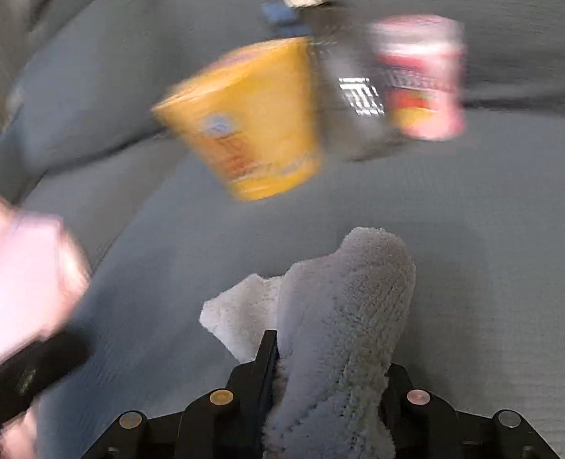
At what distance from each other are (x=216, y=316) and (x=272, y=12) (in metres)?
0.314

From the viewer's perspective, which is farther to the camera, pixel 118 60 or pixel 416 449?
pixel 118 60

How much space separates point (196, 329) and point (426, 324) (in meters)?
0.145

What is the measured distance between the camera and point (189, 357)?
0.601 feet

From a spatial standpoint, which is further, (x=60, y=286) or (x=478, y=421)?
(x=60, y=286)

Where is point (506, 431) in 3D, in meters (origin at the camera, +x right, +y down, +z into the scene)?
(0.056, 0.051, 0.050)

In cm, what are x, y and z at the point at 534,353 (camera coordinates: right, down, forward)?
(12.2, 5.8, 10.5)

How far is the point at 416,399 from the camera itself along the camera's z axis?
70 mm

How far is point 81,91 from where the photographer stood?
0.451 metres

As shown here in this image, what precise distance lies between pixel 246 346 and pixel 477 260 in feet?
0.452

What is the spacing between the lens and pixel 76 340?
10.6cm

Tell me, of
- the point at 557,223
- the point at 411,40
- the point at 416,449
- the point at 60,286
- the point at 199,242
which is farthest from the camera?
the point at 60,286

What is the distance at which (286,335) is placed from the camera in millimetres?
103

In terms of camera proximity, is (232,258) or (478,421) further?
(232,258)

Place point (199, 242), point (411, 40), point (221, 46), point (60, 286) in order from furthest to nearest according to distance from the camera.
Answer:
point (221, 46) → point (60, 286) → point (199, 242) → point (411, 40)

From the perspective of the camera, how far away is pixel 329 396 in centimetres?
7.3

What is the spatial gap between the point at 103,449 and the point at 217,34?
0.412 m

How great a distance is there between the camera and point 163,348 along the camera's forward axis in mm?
196

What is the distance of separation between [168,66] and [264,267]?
0.360 m

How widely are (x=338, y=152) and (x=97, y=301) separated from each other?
27.3cm

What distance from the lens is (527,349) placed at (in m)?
0.108

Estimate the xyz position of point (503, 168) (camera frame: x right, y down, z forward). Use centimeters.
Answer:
(16.7, -5.2, 19.1)

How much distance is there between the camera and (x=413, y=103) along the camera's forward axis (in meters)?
0.230
